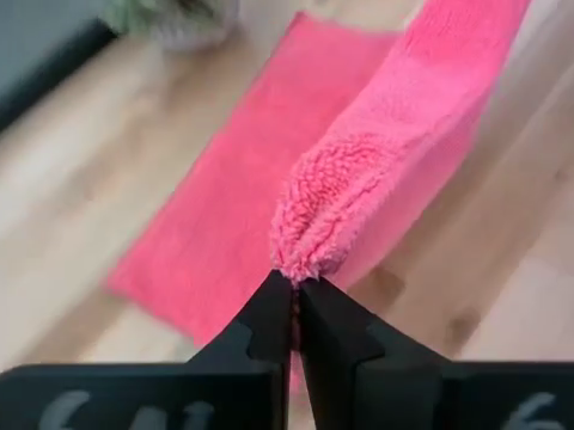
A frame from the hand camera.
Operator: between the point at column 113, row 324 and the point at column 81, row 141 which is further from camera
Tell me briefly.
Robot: Farther: the point at column 81, row 141
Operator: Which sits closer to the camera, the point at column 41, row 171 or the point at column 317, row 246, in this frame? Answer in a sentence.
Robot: The point at column 317, row 246 is closer to the camera.
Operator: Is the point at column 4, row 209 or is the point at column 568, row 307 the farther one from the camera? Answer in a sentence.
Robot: The point at column 4, row 209 is further away.
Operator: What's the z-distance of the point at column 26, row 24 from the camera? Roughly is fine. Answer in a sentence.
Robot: I'd estimate 388 mm.
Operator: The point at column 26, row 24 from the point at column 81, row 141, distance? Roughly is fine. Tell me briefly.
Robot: 181 mm or so.
